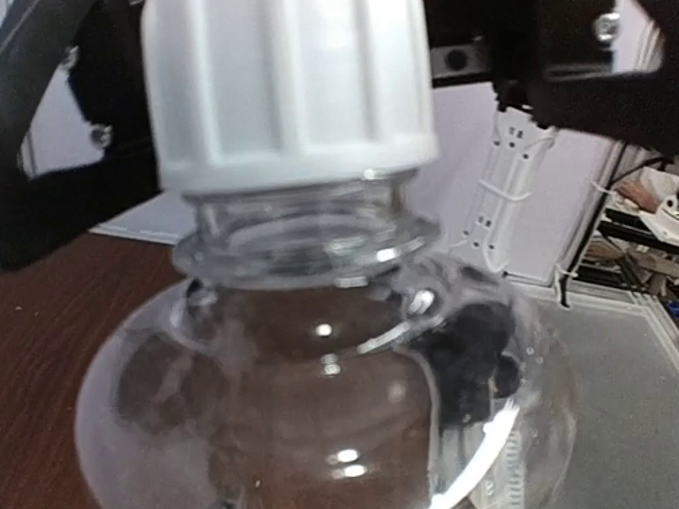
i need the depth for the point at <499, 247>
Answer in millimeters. 474mm
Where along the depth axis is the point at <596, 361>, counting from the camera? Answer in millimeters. 631mm
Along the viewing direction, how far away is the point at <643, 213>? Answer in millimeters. 1140mm
